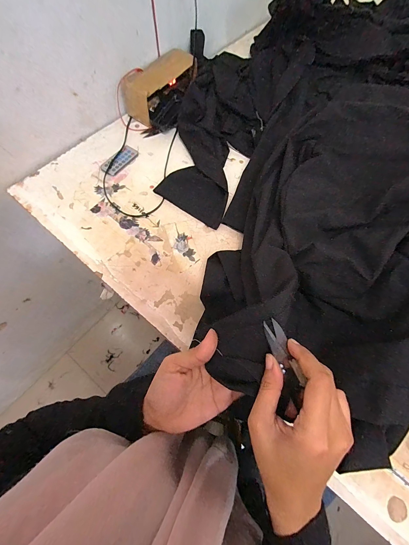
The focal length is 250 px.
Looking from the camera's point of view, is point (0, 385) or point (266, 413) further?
point (0, 385)

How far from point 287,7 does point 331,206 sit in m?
0.480

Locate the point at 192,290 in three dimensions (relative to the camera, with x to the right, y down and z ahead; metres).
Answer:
(-0.021, 0.031, 0.437)

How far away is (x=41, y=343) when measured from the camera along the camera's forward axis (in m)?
0.916

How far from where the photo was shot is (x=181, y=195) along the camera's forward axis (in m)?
0.513

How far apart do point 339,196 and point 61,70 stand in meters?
0.536

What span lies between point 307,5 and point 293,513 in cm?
83.7

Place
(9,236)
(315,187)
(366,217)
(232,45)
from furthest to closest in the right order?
(232,45) > (9,236) > (315,187) > (366,217)

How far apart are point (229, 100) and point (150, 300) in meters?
0.491

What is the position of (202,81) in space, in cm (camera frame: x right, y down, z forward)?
(-0.6, -44.0, 57.3)

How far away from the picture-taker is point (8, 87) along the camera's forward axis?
41.2 centimetres

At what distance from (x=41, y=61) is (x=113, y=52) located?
0.466ft

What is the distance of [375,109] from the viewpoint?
418 millimetres

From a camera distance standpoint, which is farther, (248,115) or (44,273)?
(44,273)

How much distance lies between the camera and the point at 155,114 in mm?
576

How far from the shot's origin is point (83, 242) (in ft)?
1.532

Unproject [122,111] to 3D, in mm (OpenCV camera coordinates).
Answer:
(-192, -378, 584)

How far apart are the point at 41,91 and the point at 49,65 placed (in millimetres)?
44

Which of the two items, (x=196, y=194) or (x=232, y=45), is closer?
(x=196, y=194)

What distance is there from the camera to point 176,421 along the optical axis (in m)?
0.254

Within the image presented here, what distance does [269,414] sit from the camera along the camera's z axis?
0.709 feet

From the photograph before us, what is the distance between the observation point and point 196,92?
56.2 centimetres

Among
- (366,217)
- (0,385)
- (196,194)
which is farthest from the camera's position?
(0,385)
